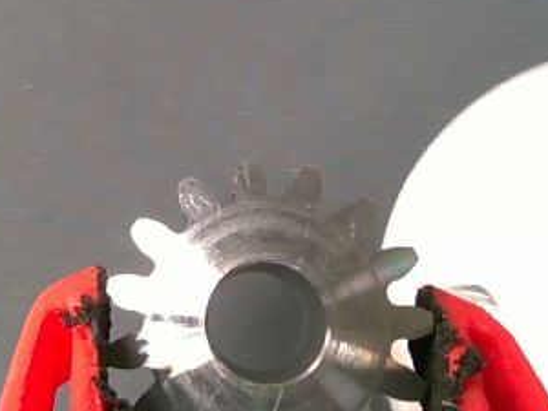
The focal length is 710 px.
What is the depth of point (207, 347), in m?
0.083
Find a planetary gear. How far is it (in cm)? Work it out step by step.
Pixel: (271, 329)
Edge pixels: (125, 338), (432, 323)
Size in the image = sqrt((432 - 125)^2 + (338 - 323)^2) = 307 px
True size ≈ 3.8 cm
Distance = focal length * true size / size in the image = 710 * 3.8 / 307 = 8.8 cm
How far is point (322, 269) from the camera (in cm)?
8.5
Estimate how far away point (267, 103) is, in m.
0.188
